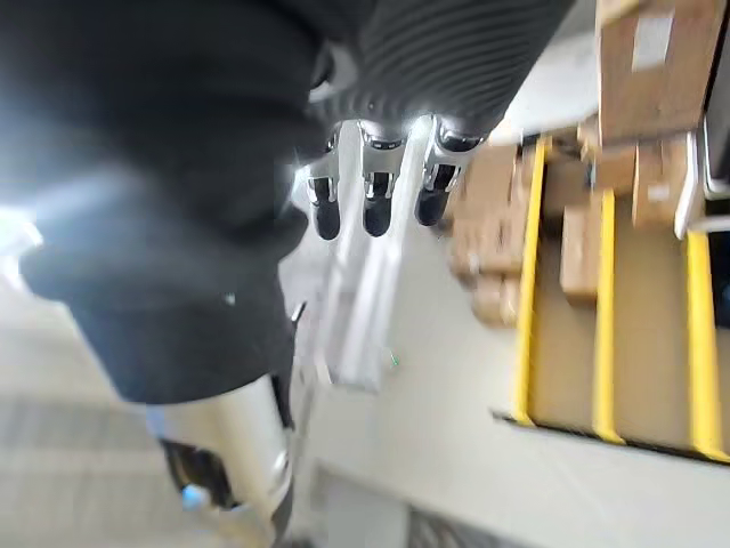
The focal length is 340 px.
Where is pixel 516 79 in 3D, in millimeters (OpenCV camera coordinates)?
(41, -53, 87)

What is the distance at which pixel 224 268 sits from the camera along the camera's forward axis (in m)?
0.071

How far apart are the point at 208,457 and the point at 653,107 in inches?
53.28

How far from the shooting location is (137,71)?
4.1 centimetres

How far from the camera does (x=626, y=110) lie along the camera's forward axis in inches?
40.11

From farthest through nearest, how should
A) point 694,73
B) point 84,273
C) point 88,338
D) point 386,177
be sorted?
point 694,73 > point 386,177 > point 88,338 > point 84,273

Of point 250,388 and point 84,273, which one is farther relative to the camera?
point 250,388

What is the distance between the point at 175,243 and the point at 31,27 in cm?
3.2

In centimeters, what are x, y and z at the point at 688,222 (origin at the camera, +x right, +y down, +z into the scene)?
(111.5, -21.3, 113.5)

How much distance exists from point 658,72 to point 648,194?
1.323ft

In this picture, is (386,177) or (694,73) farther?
(694,73)

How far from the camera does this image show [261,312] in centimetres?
8.1

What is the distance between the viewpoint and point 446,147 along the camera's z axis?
0.137 metres

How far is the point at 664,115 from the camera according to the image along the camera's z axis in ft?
3.129

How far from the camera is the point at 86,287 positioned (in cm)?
6.1

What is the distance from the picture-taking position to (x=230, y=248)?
0.066 metres

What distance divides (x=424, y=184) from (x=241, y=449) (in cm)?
15.0

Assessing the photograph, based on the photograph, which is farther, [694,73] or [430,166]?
[694,73]

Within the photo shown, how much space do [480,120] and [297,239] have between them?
0.073m

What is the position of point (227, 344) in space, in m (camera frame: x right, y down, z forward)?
(-0.030, 0.014, 0.081)

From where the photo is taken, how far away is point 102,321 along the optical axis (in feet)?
0.229

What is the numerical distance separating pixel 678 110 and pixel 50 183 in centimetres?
138.1

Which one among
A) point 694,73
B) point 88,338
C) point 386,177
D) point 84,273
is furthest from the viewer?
point 694,73
